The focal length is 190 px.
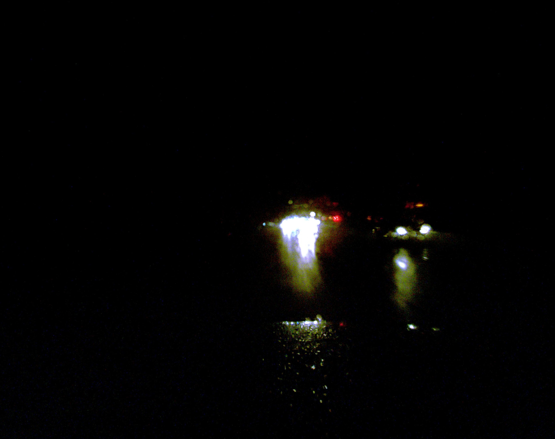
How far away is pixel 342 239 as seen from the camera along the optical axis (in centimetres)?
1530

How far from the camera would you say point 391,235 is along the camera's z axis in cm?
1245

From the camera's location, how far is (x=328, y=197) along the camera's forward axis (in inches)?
2237

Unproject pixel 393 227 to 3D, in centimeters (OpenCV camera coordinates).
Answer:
(738, 38, 1257)

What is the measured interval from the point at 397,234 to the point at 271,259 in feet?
29.0

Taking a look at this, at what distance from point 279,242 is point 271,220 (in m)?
64.4

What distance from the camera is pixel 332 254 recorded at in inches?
356

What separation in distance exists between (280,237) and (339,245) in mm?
7571

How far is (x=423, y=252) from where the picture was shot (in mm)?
8903

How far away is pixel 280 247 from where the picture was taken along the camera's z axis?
11921 millimetres

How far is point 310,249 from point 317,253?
133 centimetres

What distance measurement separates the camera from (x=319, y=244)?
495 inches

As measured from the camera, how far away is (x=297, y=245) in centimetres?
1260

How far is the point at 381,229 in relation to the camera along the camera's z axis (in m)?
12.8

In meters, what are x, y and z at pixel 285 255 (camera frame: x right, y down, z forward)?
(0.34, 1.57, 9.15)

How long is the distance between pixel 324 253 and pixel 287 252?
1.78 meters

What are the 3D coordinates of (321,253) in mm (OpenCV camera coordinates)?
(2034, 1510, 9171)
